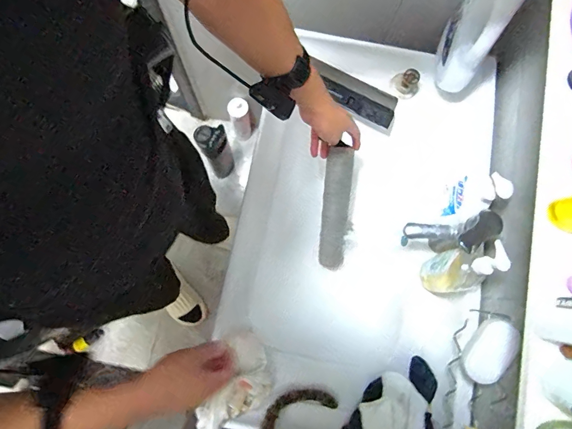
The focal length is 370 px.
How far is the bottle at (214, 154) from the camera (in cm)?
137.6
